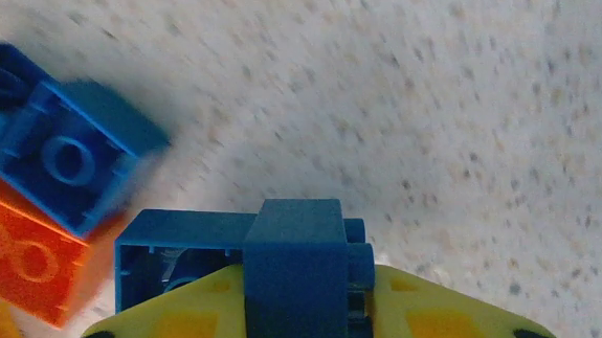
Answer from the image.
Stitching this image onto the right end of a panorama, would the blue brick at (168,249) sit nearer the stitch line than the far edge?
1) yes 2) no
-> 1
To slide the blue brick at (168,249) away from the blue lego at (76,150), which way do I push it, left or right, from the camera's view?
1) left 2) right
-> 2
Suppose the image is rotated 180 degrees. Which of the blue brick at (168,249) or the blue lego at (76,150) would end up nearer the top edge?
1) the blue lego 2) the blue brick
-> 2
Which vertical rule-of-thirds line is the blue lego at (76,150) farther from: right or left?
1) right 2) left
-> 1
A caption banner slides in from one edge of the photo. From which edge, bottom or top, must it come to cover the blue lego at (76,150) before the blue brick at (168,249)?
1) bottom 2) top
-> 2
